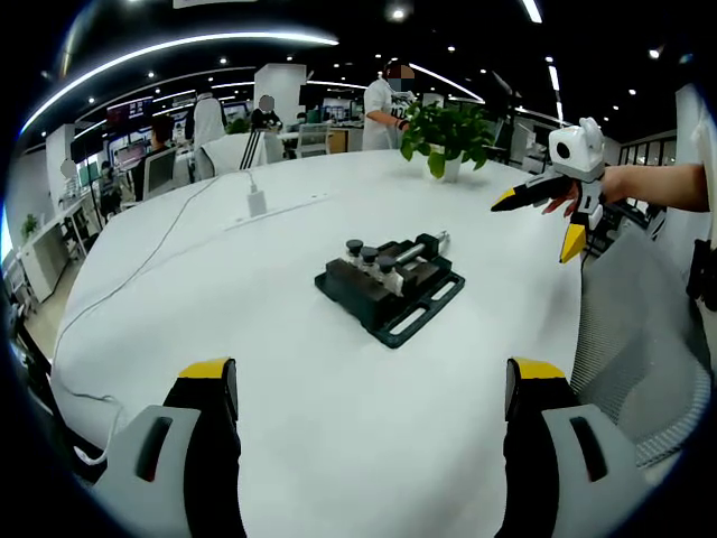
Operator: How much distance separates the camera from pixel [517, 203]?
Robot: 27.5 centimetres
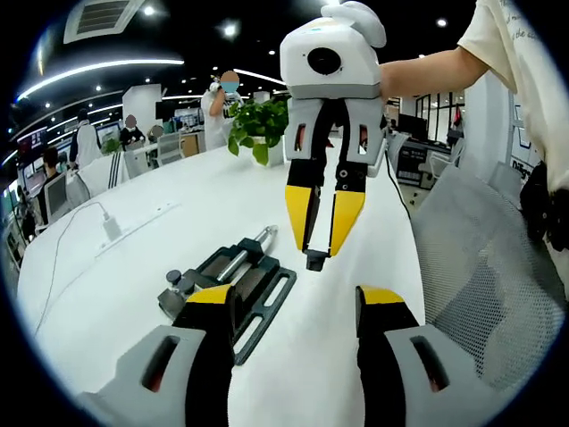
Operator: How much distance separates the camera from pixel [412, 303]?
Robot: 18.5 centimetres
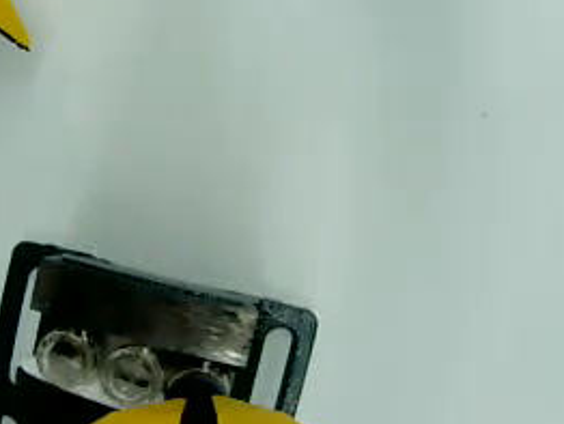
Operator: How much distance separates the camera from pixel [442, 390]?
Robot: 20.1 centimetres
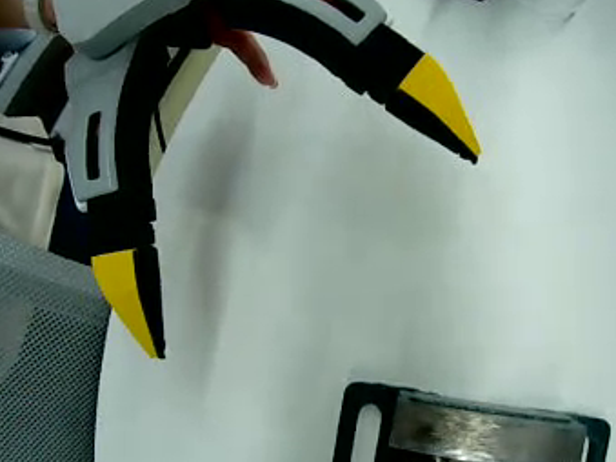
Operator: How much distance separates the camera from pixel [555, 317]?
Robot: 16.1 centimetres
